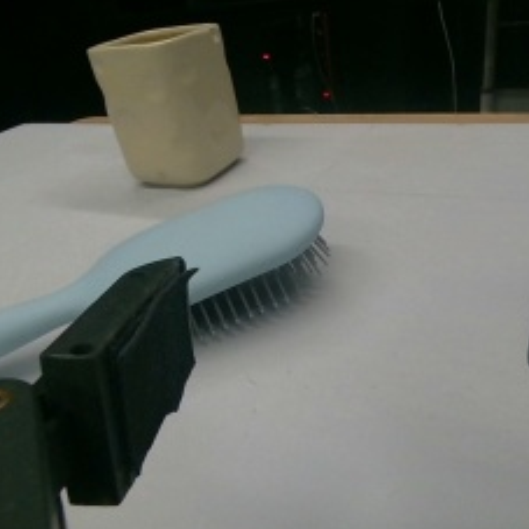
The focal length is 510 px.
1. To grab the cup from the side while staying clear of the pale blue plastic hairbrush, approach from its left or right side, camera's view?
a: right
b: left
b
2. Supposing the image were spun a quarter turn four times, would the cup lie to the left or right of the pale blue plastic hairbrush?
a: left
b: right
a
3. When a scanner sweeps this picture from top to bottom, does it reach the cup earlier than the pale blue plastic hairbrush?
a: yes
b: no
a
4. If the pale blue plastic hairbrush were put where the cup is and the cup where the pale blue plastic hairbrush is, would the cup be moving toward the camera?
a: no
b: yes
b
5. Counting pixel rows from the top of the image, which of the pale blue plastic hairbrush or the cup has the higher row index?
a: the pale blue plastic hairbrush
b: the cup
a
